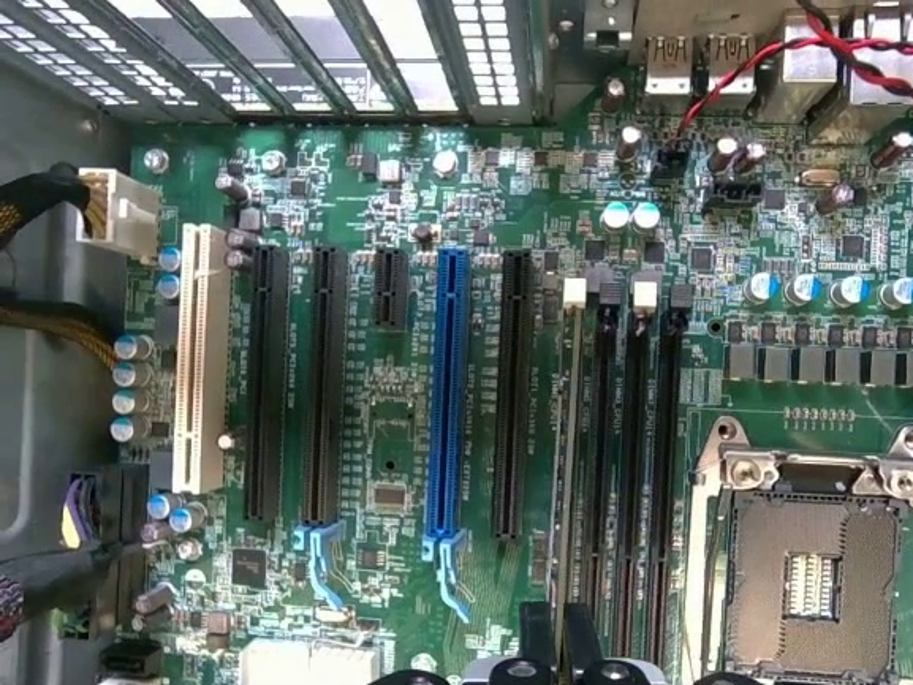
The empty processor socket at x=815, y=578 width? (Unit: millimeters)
50 mm
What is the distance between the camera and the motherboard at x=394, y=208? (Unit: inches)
8.1 in
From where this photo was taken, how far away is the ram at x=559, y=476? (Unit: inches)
7.9 in
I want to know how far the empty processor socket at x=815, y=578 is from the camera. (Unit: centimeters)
19.3 cm
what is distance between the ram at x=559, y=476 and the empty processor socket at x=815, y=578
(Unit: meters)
0.086 m
